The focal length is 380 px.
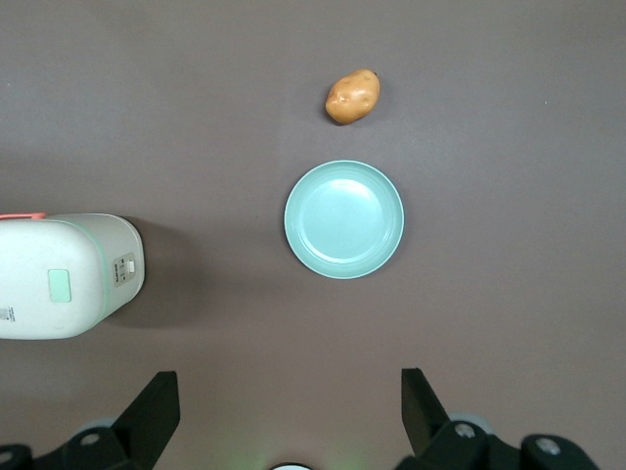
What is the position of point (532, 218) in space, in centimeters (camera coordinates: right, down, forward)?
(37.3, -2.9, 64.9)

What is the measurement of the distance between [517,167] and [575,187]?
0.352 ft

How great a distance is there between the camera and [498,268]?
0.662 metres

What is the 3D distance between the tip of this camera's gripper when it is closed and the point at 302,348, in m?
0.554

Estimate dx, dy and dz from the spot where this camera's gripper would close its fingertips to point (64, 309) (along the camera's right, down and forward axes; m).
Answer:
(-0.323, 0.044, 0.336)

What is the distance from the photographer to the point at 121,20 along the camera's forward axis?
23.94 inches

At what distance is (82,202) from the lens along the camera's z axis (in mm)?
653

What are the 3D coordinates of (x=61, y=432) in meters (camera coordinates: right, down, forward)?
(-0.493, 0.378, 0.719)

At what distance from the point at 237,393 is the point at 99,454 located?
26.34 inches

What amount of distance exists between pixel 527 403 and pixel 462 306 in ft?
0.765

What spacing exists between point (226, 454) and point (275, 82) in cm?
69.2

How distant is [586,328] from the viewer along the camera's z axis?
2.221 feet

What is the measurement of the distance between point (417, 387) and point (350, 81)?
532 mm

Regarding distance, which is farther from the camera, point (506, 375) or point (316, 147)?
point (506, 375)

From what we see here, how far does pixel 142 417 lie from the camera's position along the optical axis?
110mm

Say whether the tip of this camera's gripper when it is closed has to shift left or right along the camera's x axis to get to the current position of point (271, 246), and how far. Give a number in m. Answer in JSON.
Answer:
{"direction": "left", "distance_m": 0.070}

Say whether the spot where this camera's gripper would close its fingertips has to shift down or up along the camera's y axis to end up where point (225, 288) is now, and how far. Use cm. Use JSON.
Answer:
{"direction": "down", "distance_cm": 4.0}

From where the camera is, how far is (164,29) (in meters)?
0.610

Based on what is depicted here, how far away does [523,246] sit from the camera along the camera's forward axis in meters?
0.656

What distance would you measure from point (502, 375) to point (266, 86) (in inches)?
26.17

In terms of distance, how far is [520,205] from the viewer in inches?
25.40

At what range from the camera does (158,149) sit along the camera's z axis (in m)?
0.638

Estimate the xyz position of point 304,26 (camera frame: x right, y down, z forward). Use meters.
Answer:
(-0.020, -0.339, 0.607)

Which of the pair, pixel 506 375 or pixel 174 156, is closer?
pixel 174 156
